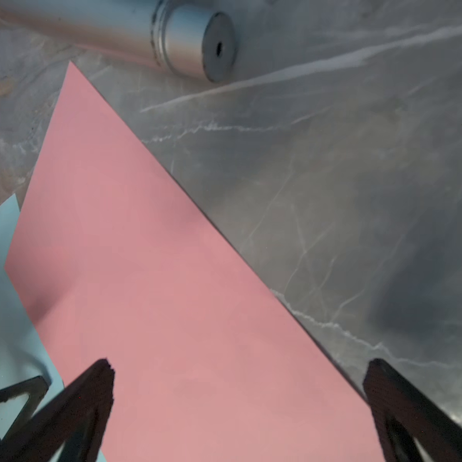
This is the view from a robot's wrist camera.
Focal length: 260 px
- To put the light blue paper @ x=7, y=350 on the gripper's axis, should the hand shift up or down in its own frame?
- down
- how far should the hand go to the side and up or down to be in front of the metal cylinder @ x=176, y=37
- left: 28 millimetres, up: 105 millimetres
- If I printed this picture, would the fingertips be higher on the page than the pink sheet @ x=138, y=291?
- no
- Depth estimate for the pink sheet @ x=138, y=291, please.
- 177 millimetres
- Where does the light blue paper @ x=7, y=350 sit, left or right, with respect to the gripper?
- left
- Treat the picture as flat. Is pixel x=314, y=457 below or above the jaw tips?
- below
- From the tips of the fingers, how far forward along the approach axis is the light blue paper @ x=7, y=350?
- 134 millimetres
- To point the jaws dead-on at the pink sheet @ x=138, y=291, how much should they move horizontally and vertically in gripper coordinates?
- left: 70 millimetres, down: 29 millimetres
